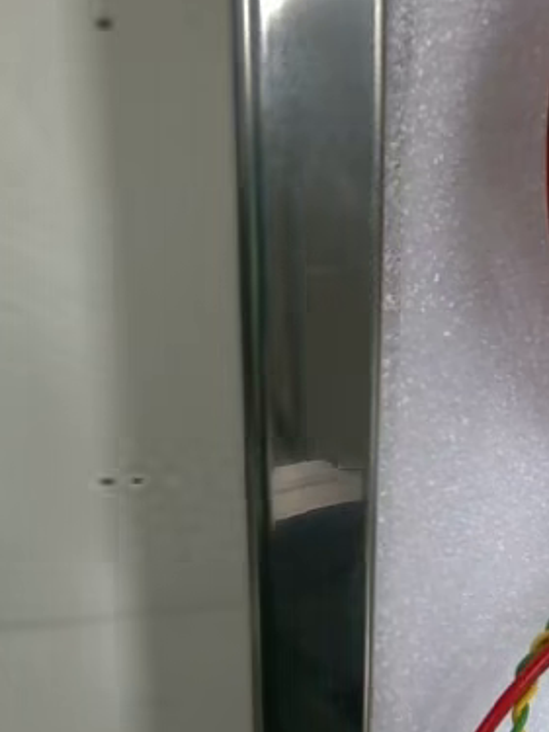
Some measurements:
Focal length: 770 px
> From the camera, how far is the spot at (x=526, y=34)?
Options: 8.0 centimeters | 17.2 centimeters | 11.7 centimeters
11.7 centimeters
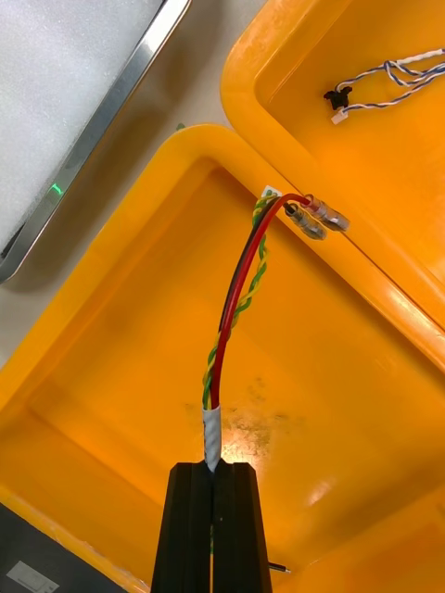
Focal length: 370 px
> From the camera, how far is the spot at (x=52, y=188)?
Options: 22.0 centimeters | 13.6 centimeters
22.0 centimeters
